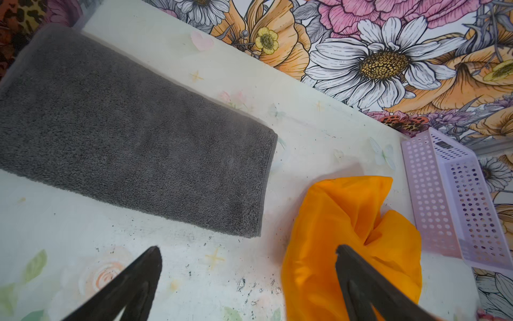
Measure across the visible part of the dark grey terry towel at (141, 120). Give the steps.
Real span ≈ 20.3 cm
Edges: (115, 204), (156, 74)
Span in the image = sqrt((156 - 115)^2 + (204 - 74)^2) = 136 px
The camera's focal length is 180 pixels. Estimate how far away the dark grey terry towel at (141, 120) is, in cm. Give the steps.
Distance from the camera = focal length * real span / span in the image = 180 * 20.3 / 136 = 26.9 cm
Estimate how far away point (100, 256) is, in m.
0.24
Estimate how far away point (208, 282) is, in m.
0.27
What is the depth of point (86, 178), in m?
0.23
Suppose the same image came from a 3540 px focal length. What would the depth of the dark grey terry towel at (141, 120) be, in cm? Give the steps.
Distance from the camera = focal length * real span / span in the image = 3540 * 20.3 / 136 = 528.4 cm
